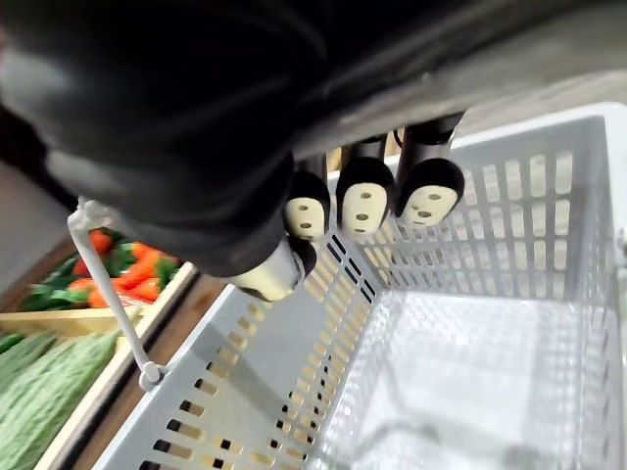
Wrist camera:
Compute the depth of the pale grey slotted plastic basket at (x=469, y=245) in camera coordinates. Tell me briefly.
It's about 28.0 cm away.
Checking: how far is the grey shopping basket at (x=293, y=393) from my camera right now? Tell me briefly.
About 28.5 cm from the camera.
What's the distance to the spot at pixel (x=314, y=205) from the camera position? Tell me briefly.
Roughly 9.5 cm.
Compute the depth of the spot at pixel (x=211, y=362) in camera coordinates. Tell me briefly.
It's 22.1 cm away.
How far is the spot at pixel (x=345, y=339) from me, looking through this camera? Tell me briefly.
Depth: 34.4 cm.
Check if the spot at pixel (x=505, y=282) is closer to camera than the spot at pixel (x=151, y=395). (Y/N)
N
